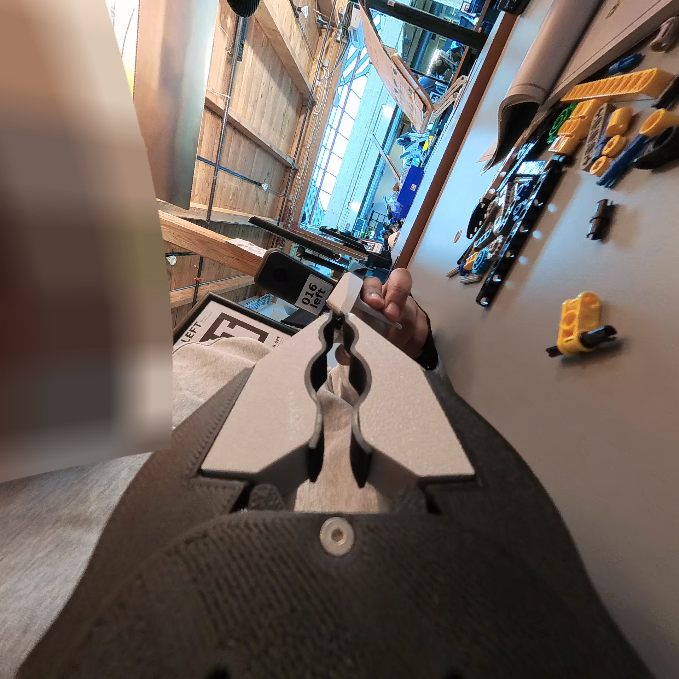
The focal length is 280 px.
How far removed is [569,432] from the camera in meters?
0.093

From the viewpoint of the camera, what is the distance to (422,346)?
0.270 metres

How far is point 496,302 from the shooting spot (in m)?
0.182

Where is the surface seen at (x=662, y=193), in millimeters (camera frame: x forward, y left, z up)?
(95, -107, 48)

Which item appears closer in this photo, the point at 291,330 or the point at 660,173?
the point at 660,173

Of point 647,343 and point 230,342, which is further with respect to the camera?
point 230,342

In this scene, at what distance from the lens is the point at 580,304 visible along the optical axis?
100 mm

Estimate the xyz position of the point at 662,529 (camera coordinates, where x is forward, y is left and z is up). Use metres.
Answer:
(0.062, -0.070, -0.041)

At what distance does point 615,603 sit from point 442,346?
0.637ft

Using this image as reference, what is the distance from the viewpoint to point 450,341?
0.774ft

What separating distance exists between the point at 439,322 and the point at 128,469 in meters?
0.298

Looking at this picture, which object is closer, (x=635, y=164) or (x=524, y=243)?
(x=635, y=164)

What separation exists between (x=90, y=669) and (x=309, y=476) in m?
0.047

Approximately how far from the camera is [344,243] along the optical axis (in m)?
1.828

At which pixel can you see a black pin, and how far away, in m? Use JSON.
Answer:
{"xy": [600, 336], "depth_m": 0.089}

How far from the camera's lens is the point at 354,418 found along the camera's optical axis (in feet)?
0.248

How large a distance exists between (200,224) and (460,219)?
4257 millimetres

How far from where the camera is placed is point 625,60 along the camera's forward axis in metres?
0.140
